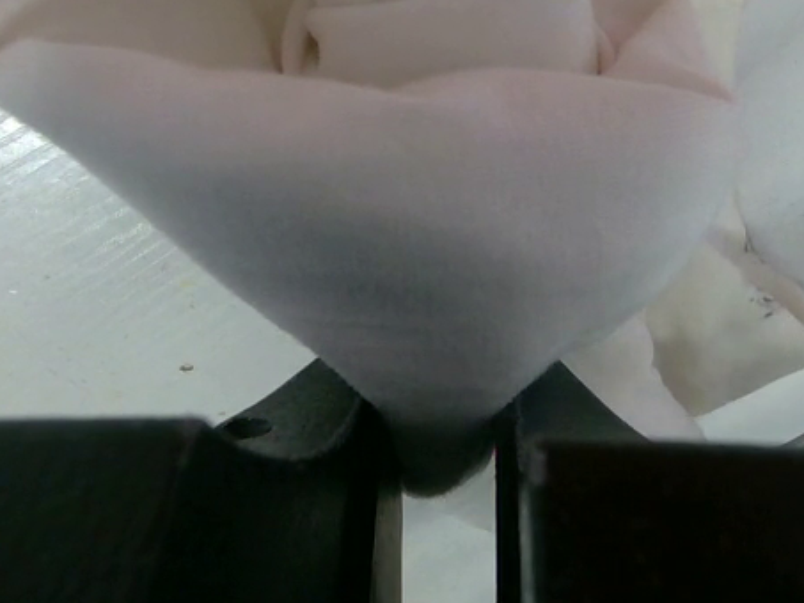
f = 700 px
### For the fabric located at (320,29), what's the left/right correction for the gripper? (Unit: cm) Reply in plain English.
Seen from the wrist camera, the fabric located at (320,29) is offset from the fingertips by 2.2 centimetres left.

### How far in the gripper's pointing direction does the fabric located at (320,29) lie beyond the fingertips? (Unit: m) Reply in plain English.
In the gripper's forward direction, the gap from the tips to the fabric located at (320,29) measures 0.014 metres.

